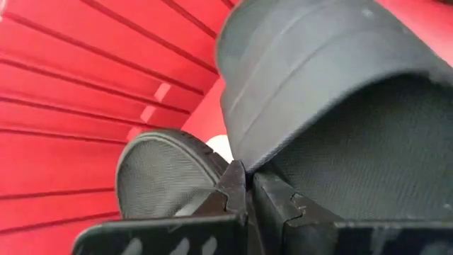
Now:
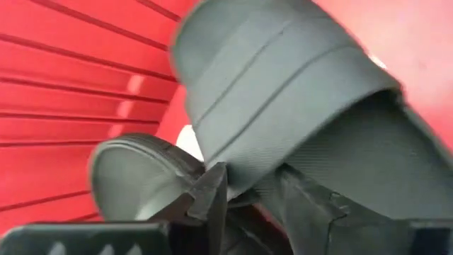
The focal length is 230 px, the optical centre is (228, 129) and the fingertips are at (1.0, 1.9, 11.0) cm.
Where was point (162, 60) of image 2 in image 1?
[191, 72]
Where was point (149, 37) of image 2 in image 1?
[184, 49]
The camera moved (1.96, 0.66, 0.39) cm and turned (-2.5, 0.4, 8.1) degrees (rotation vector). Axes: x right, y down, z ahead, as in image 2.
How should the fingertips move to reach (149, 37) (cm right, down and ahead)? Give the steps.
In image 1: (184, 49)
Lens distortion: small
Corrected for the turn = (184, 49) rotated by (2.5, -0.4, -8.1) degrees = (170, 45)
Disparity in x = 170 - 149 = 21 px
Pixels from centre = 170 - 228 = -58 px
Depth = (focal length * move right - pixels from centre * move ahead) / disparity = (230 * 1.96 - (-58) * 0.39) / 21 = (450.8 - (-22.62)) / 21 = 473.42 / 21 = 22.5 cm
Right of the camera = (x - centre x) * depth / focal length = (149 - 228) * 22.5 / 230 = -7.7 cm
Down from the camera = (y - centre y) * depth / focal length = (37 - 129) * 22.5 / 230 = -9.0 cm
From the fingertips = (right, down, depth) - fingertips = (-7.7, -9.0, 22.5) - (1.0, 1.9, 11.0) = (-8.7, -10.9, 11.5) cm
Would the fingertips close on that exact spot? no
